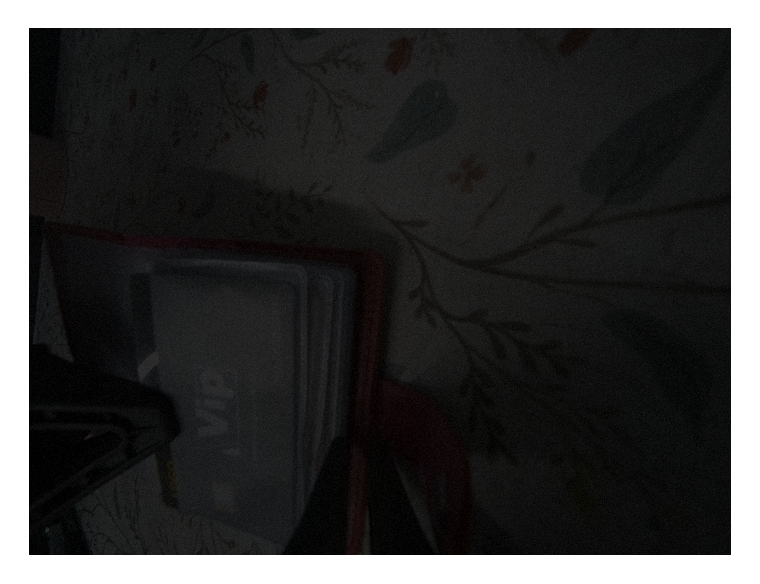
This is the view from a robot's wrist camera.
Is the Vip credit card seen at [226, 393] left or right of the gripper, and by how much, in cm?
4.3 cm to the left.
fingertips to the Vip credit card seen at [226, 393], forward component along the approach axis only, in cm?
0.6 cm.
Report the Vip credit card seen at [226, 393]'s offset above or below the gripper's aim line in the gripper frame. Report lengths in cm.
1.9 cm up.
